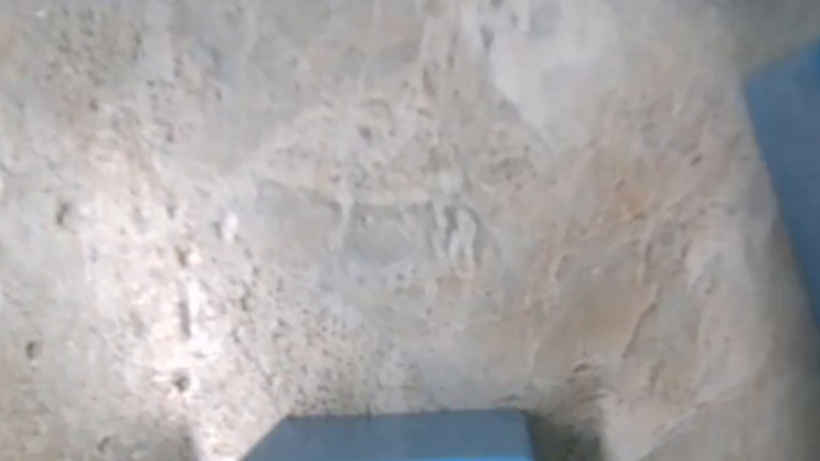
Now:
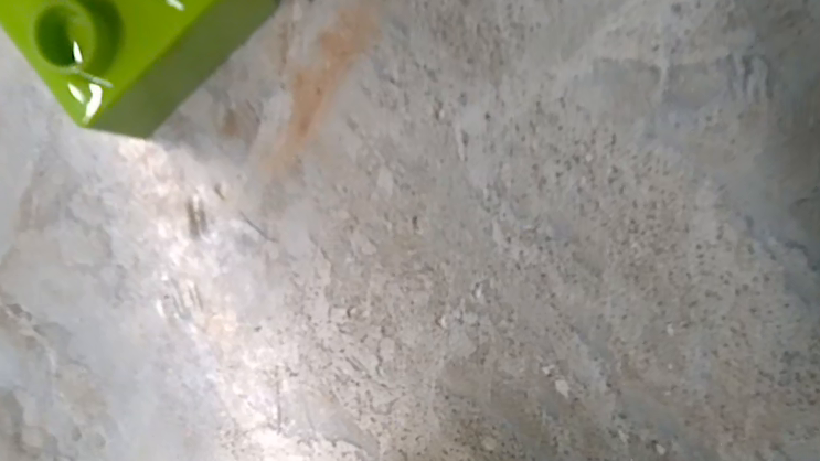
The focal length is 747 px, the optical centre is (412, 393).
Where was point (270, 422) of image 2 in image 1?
out of view
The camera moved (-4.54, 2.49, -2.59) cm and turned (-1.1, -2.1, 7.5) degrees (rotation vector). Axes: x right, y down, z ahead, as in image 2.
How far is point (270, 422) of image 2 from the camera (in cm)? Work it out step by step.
Match in image 1: out of view, so can't triangulate
Estimated depth: about 13.1 cm
